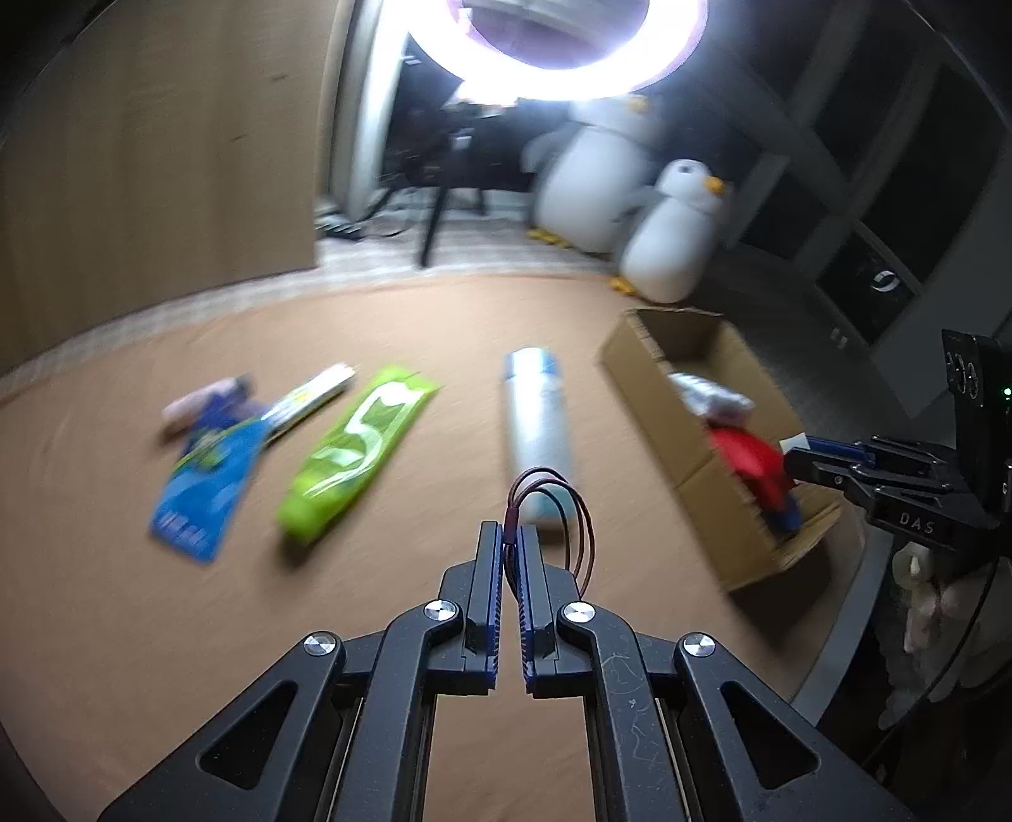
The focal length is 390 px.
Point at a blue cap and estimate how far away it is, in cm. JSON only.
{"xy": [529, 361], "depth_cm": 31.3}
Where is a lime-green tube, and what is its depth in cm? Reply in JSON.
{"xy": [360, 443], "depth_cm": 24.0}
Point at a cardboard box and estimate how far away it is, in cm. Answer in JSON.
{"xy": [641, 349], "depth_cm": 32.8}
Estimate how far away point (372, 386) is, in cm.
28.5
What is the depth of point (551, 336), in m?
0.38
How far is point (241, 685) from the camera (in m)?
0.14
